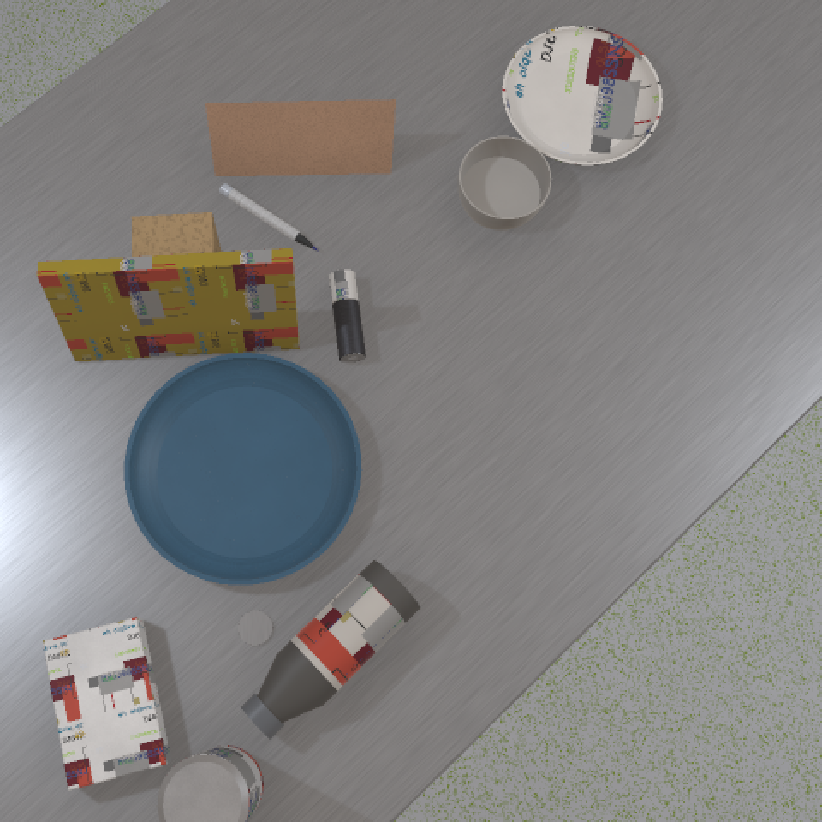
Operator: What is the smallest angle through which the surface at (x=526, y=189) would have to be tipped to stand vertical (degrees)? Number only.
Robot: 90
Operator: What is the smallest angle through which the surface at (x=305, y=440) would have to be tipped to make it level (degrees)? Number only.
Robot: 0
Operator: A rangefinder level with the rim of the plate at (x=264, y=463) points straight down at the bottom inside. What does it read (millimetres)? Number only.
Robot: 16
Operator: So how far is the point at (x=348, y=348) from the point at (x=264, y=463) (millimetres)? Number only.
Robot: 108
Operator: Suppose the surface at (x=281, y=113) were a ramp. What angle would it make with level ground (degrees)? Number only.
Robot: 72
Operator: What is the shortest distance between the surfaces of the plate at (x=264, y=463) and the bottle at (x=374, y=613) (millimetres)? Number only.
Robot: 29
